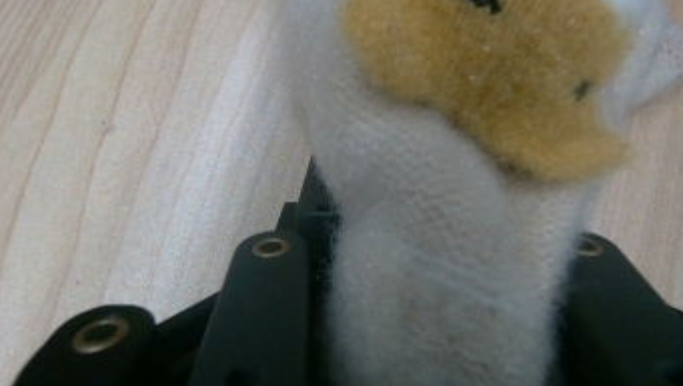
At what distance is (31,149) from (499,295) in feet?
0.405

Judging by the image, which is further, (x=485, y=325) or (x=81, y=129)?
(x=81, y=129)

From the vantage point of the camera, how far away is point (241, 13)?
130mm

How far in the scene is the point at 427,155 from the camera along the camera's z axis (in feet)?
0.208

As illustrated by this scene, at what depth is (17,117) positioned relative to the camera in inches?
4.87

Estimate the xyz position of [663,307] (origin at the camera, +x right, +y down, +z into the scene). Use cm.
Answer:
(4.8, 1.7, 6.1)

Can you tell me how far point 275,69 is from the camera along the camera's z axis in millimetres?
124

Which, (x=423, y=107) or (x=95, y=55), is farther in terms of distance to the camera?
(x=95, y=55)

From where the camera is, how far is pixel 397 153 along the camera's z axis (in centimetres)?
6.5

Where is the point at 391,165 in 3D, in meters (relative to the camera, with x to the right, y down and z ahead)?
(0.008, -0.004, 0.065)

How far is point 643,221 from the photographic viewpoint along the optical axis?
106mm

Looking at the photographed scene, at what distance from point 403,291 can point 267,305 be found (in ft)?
0.067

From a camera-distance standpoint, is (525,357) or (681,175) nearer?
(525,357)

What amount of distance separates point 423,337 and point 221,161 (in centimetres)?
7.5

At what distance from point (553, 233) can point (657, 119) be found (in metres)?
0.077

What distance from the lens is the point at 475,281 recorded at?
0.063 meters

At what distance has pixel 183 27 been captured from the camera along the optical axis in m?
0.129

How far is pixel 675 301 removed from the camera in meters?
0.101

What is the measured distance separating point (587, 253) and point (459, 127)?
35mm

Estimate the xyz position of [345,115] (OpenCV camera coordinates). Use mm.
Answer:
(1, -12, 69)

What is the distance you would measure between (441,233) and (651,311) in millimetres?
33
